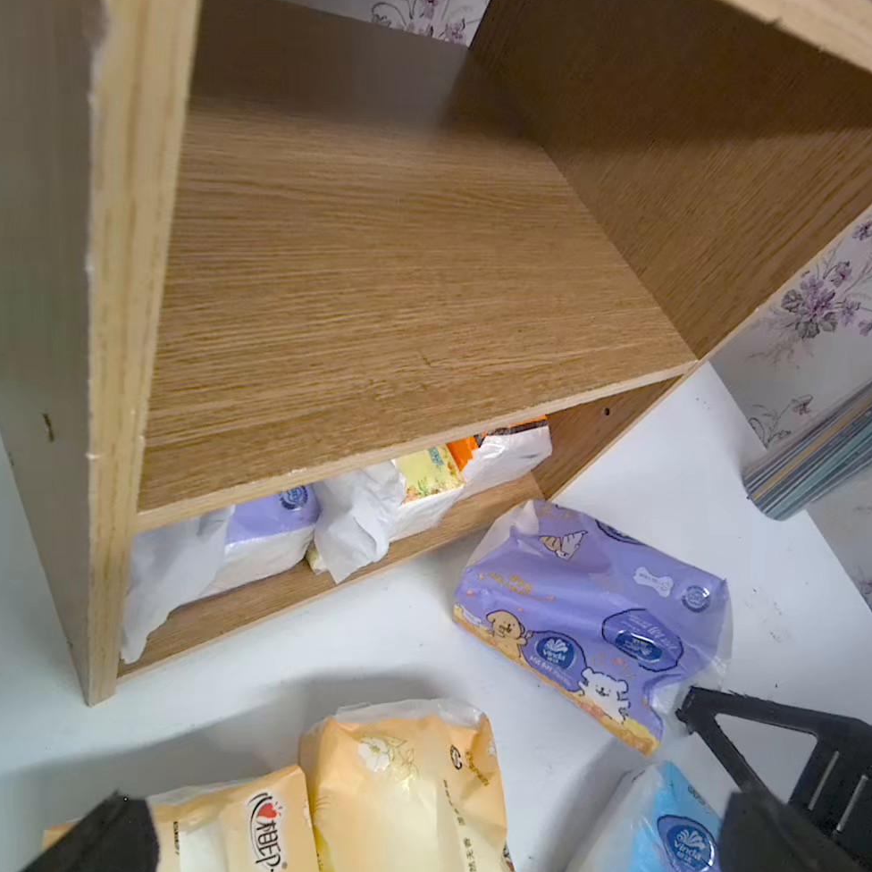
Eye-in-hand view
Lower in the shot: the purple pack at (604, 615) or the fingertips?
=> the fingertips
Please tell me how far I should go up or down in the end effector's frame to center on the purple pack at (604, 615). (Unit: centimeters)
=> 12 cm down
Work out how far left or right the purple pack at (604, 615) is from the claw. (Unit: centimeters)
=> 9 cm to the right
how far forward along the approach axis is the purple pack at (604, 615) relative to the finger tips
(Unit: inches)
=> 8 in
